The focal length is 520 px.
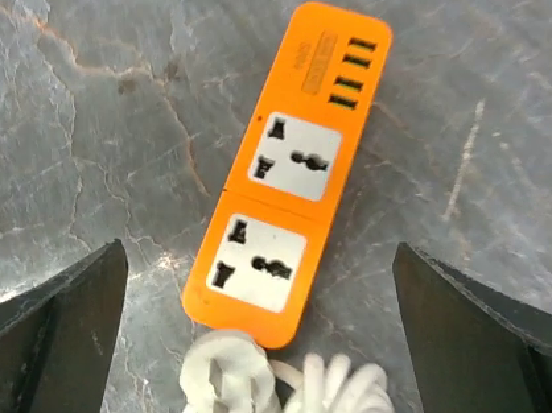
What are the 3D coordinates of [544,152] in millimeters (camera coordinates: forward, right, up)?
(258, 134, 27)

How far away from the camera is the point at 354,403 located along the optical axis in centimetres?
19.1

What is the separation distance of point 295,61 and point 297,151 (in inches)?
1.74

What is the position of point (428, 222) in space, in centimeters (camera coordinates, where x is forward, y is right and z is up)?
(25.0, 7.3, -0.7)

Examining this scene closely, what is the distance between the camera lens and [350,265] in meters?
0.245

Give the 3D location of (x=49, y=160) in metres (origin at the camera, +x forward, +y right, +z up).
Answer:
(0.258, -0.115, 0.023)

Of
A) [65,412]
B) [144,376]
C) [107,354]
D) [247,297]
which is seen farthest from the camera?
[144,376]

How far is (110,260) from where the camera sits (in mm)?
139

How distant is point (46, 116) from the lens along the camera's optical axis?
0.866 ft

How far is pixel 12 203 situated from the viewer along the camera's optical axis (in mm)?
253

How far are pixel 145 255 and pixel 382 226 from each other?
0.114 meters

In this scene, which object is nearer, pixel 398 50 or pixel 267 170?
pixel 267 170

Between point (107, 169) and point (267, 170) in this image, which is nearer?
point (267, 170)

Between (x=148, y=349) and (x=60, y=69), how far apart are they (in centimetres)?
15.4

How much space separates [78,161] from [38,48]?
0.234ft

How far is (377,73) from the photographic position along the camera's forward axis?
236mm

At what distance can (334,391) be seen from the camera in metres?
0.194

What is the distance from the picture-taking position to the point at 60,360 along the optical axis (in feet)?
0.340

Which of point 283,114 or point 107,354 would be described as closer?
point 107,354

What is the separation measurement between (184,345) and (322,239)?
3.20 inches

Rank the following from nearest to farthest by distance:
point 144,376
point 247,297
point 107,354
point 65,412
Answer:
point 65,412
point 107,354
point 247,297
point 144,376

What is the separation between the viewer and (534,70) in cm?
26.9

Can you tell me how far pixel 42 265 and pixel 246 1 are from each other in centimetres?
17.4
